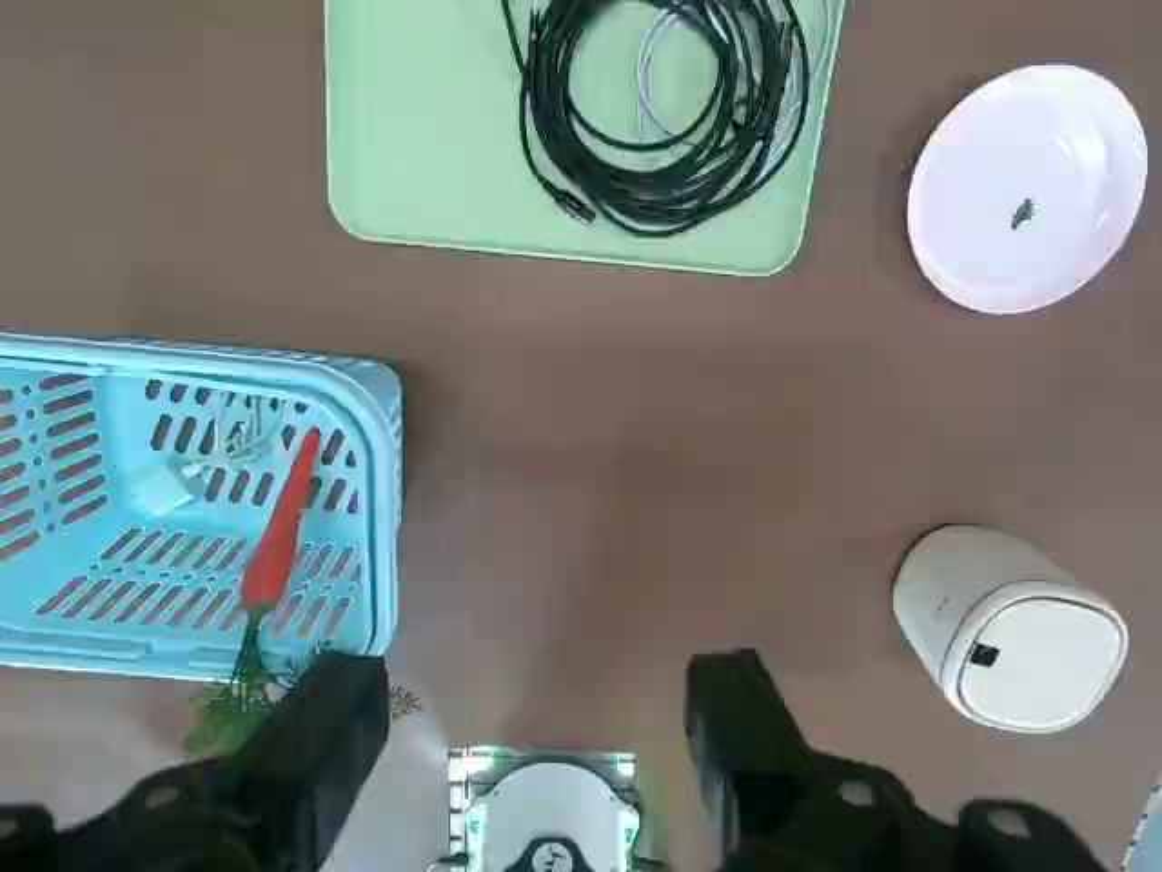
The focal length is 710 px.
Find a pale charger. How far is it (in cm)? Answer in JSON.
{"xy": [184, 485], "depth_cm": 61.4}
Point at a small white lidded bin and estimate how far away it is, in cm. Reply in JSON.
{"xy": [1008, 625], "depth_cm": 52.8}
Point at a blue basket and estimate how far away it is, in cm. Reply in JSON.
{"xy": [373, 529], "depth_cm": 45.5}
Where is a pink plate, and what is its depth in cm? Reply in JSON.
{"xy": [1028, 188], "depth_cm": 55.4}
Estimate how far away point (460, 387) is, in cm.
60.8
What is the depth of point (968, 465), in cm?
63.4
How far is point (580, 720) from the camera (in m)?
0.723
